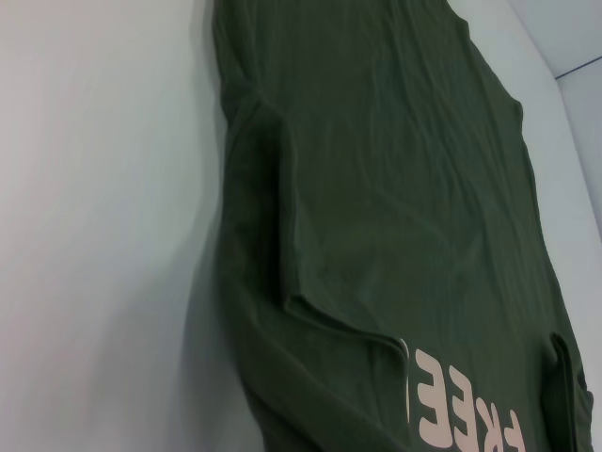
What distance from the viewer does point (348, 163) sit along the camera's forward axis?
1.159 feet

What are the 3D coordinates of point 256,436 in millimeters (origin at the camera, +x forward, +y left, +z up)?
(221, 15, -79)

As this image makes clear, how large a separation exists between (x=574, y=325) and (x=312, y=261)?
0.506m

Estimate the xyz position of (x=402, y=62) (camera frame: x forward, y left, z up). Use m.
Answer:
(0.488, -0.091, 0.142)

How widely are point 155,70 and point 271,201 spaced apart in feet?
0.246

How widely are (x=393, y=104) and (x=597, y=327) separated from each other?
496 mm

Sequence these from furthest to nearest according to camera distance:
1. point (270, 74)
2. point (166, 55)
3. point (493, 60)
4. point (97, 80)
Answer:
point (493, 60)
point (270, 74)
point (166, 55)
point (97, 80)

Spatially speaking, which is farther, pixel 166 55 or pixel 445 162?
pixel 445 162

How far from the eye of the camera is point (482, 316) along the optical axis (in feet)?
1.453

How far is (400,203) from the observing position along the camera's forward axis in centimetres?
39.2

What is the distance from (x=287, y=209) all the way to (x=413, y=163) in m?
0.212

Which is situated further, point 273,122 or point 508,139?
point 508,139

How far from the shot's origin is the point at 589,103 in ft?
3.667

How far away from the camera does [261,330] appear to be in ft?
0.766

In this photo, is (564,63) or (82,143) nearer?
(82,143)

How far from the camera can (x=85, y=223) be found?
19.2 centimetres

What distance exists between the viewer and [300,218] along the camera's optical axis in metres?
0.262

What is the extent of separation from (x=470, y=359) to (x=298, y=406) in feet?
0.707

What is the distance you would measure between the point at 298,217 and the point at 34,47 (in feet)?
0.399

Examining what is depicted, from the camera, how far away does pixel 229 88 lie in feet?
0.907

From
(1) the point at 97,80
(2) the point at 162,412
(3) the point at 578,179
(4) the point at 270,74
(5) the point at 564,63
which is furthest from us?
(5) the point at 564,63

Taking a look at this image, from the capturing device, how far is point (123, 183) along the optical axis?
211mm

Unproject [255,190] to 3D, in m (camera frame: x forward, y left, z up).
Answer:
(0.257, 0.018, 0.018)
